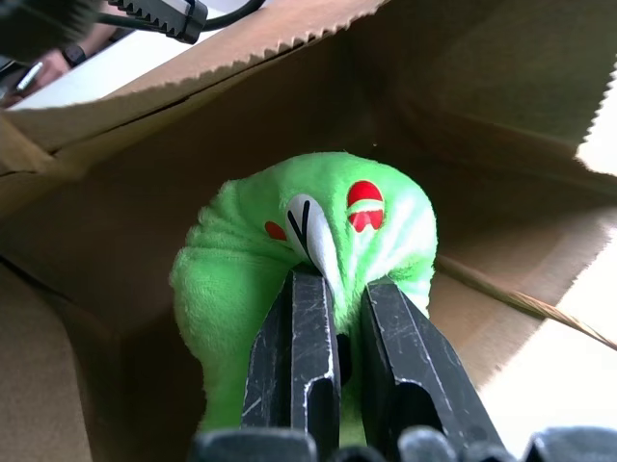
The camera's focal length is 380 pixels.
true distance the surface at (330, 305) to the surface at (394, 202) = 34 mm
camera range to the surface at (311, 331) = 66 mm
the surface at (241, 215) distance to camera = 116 mm
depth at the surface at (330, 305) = 74 mm
